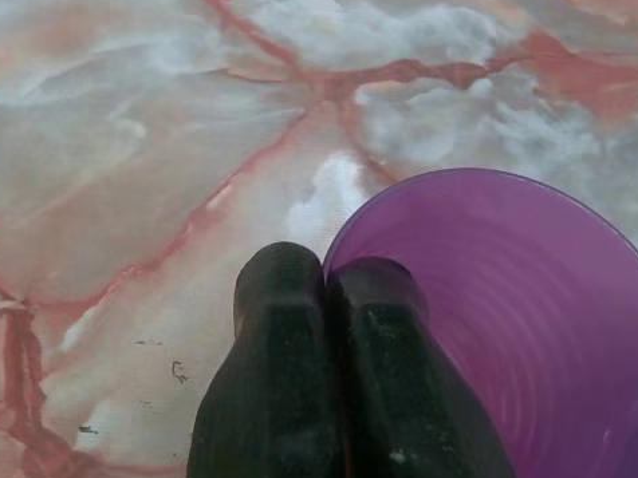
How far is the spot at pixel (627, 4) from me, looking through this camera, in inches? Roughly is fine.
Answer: Around 12 inches.
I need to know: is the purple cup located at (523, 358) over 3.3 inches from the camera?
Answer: Yes.
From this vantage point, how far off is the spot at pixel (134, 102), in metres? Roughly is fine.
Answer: Around 0.22 metres.
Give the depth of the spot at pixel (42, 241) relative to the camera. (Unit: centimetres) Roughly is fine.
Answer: Around 19 centimetres.
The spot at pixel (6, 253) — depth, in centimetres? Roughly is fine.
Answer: Around 18 centimetres.
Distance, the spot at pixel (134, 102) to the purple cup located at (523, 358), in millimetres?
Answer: Around 174 millimetres.
